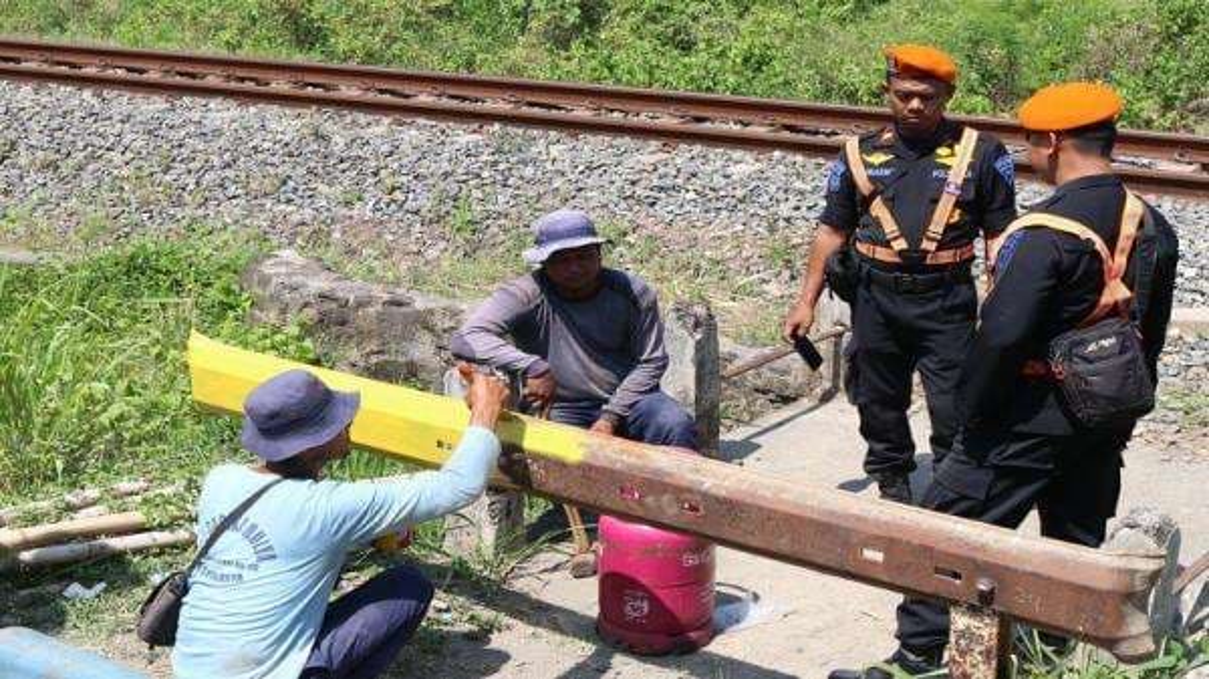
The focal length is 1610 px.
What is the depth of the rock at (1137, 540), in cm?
430.5
